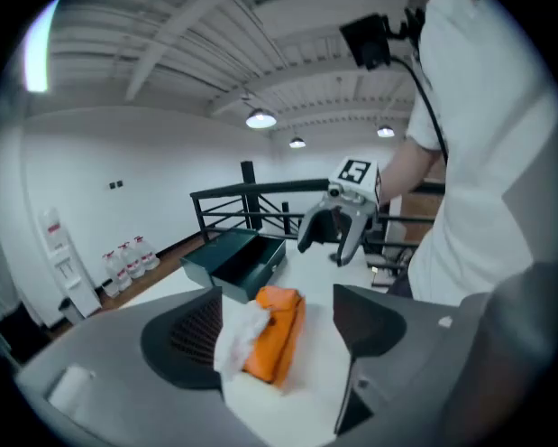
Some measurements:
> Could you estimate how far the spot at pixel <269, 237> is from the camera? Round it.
That's 48 cm.
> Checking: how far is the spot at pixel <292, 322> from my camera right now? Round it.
19 cm from the camera.
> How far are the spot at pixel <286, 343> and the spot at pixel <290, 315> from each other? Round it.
Estimated: 4 cm.
